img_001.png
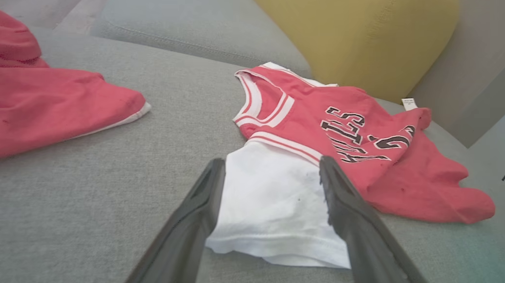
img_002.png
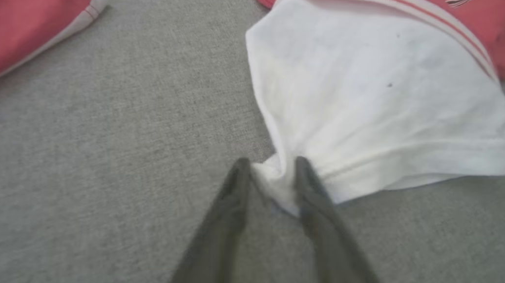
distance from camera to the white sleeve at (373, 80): 10 centimetres
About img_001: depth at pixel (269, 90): 34 centimetres
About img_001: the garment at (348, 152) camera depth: 28 centimetres
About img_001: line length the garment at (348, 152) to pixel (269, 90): 14 centimetres
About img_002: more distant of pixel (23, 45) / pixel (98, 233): Pixel (23, 45)
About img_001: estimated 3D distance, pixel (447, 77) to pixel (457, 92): 6 centimetres
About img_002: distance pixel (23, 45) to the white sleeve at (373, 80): 16 centimetres
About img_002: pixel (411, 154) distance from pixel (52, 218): 14 centimetres
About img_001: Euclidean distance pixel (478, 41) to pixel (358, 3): 36 centimetres
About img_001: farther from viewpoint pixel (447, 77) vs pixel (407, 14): Pixel (447, 77)
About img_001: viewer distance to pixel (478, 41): 60 centimetres
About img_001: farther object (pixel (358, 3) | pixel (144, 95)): Pixel (358, 3)
